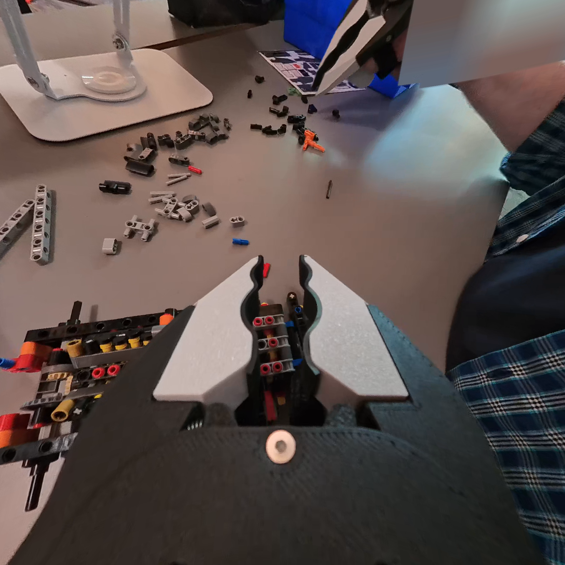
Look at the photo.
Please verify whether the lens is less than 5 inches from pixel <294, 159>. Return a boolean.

false

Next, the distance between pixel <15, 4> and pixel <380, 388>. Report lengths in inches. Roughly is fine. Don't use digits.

sixteen inches

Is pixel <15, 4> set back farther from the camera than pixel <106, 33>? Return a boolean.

false

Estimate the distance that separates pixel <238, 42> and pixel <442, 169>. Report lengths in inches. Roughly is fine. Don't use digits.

seventeen inches

